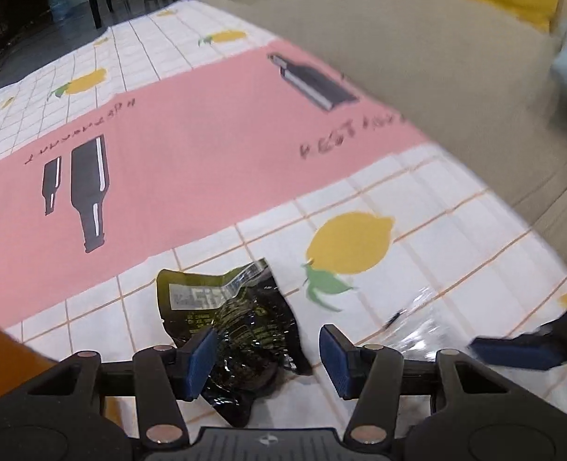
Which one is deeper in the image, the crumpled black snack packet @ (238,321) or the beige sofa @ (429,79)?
the beige sofa
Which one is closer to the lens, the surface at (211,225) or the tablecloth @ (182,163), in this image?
the surface at (211,225)
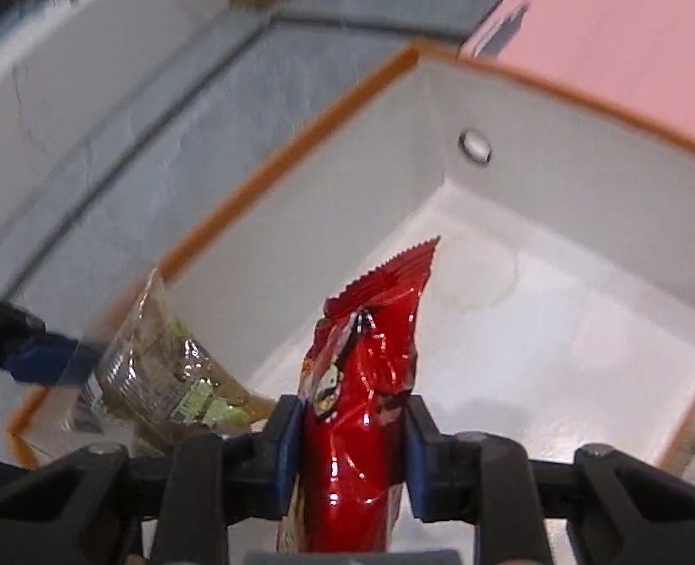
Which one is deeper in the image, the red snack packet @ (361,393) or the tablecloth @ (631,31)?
the tablecloth
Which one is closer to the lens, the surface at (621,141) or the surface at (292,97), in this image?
the surface at (621,141)
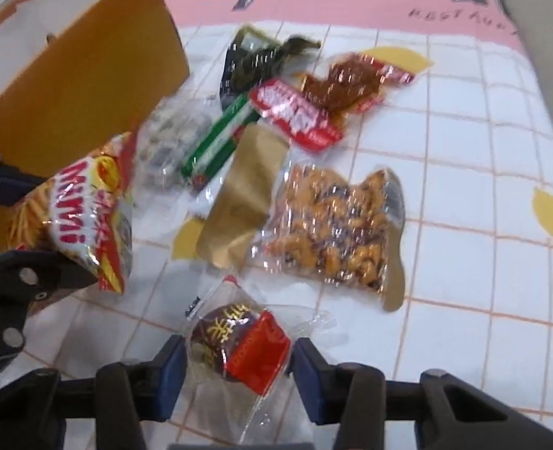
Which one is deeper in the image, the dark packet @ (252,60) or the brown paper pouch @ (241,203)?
the dark packet
